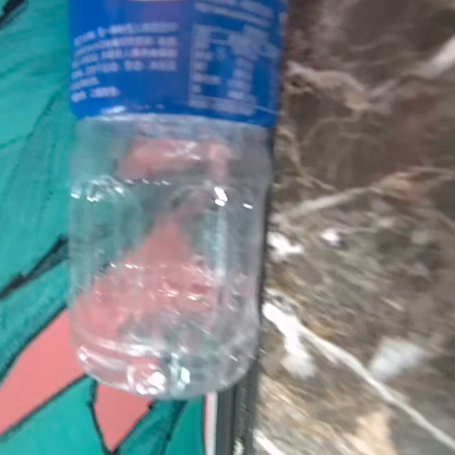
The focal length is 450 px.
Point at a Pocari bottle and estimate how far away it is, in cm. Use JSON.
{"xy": [176, 0], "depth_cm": 10.9}
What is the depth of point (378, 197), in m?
0.111
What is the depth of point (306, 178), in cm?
12.5
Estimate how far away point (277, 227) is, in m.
0.135
